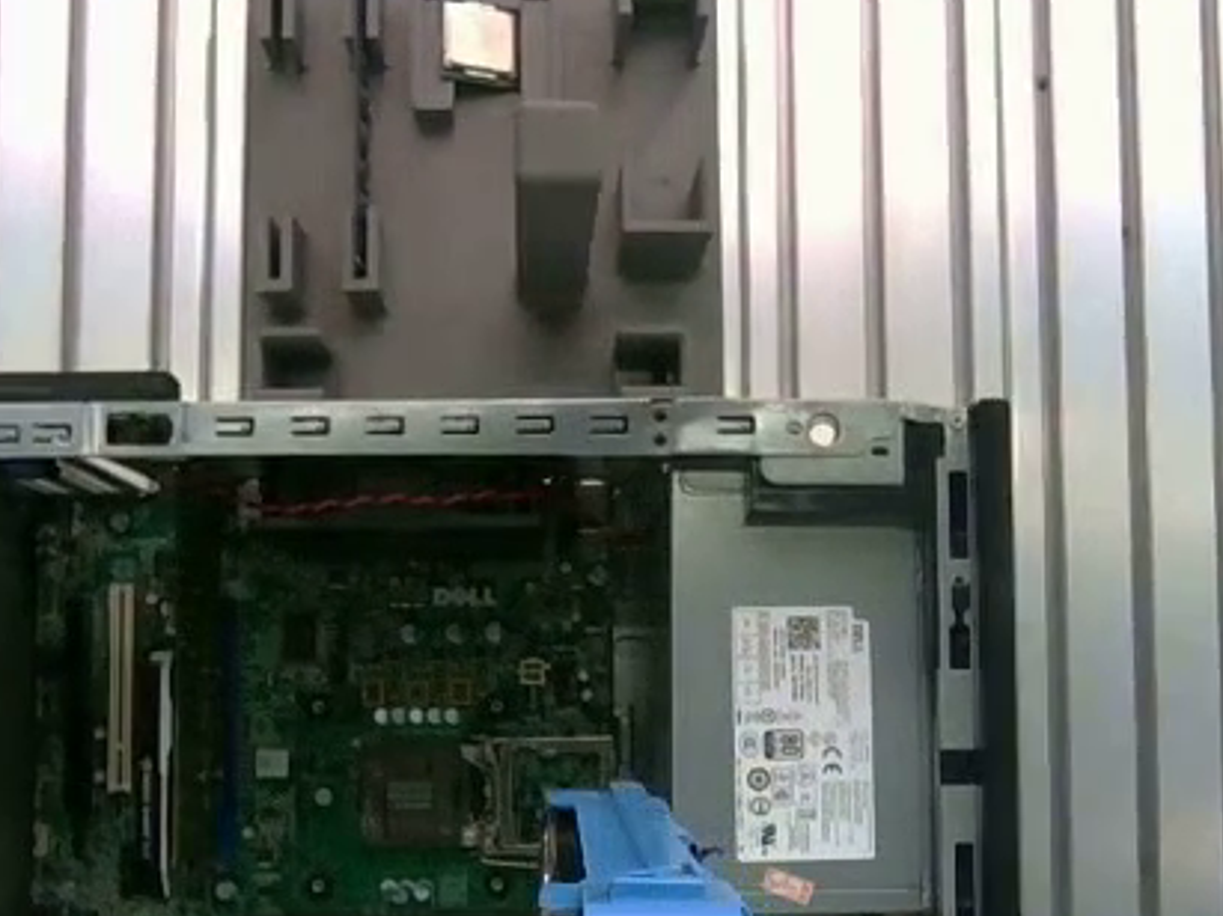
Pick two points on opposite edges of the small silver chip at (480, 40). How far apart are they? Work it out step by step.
Real size ≈ 3.5 cm
Edges: (480, 4), (480, 81)
Size in pixels = 81 - 4 = 77 px
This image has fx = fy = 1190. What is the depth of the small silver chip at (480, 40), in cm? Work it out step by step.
Depth = focal length × real size / size in pixels = 1190 × 3.5 / 77 = 54.1 cm
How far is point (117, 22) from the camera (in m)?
0.529
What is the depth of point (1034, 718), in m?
0.526
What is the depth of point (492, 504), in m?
0.359
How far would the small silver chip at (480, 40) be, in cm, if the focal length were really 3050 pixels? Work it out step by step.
Depth = focal length × real size / size in pixels = 3050 × 3.5 / 77 = 138.6 cm
